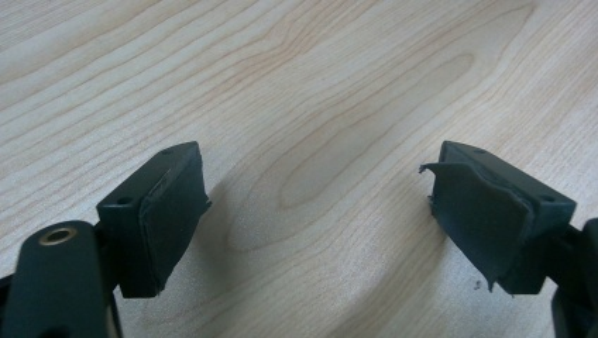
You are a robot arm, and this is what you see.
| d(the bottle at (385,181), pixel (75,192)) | Bottle not visible |
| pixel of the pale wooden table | (318,85) |
